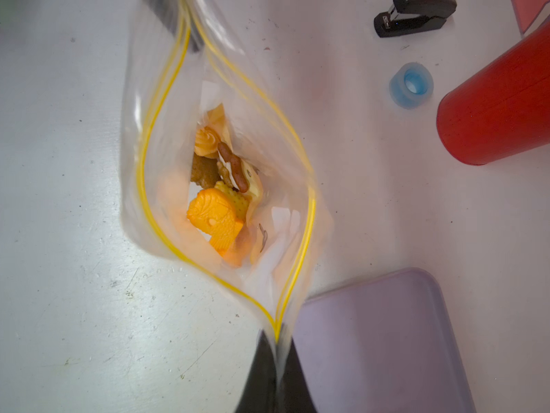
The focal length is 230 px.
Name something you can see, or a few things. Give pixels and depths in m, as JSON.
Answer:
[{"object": "lilac tray", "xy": [371, 339], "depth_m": 0.264}]

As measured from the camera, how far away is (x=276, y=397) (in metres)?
0.070

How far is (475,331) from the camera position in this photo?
0.285 metres

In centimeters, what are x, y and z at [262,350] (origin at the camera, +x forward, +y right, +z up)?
(7.9, -0.4, -4.6)

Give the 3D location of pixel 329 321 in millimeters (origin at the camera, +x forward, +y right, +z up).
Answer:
(261, 62, -122)

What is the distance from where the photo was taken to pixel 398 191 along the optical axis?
0.295 m

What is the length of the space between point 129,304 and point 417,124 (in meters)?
0.403

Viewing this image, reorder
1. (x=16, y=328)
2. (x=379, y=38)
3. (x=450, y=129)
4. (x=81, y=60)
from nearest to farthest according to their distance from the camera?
(x=16, y=328)
(x=81, y=60)
(x=450, y=129)
(x=379, y=38)

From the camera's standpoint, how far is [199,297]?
0.246 metres

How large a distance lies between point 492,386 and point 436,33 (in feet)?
1.479

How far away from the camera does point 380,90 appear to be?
31.1 cm

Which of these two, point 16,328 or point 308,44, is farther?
point 308,44

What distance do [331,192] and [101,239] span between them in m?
0.254

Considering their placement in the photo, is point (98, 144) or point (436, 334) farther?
point (436, 334)

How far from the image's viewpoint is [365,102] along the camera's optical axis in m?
0.305

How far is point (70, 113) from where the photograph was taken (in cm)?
25.2

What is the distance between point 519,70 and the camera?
0.726 feet

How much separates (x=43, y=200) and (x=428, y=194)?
0.442 metres
